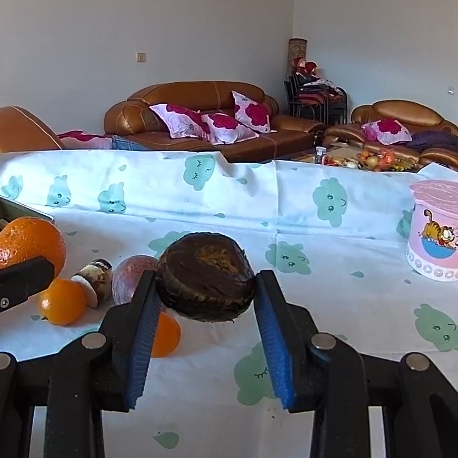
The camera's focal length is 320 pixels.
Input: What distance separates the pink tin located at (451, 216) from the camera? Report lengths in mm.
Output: Roughly 238 millimetres.
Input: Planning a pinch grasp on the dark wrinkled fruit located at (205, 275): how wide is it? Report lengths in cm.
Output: 3.4 centimetres
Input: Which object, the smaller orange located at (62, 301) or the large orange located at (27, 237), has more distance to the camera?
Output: I'd go with the smaller orange.
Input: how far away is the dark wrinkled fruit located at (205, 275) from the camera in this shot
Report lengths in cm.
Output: The depth is 10.5 centimetres.
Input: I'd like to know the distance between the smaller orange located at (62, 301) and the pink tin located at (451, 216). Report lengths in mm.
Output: Estimated: 341 millimetres.
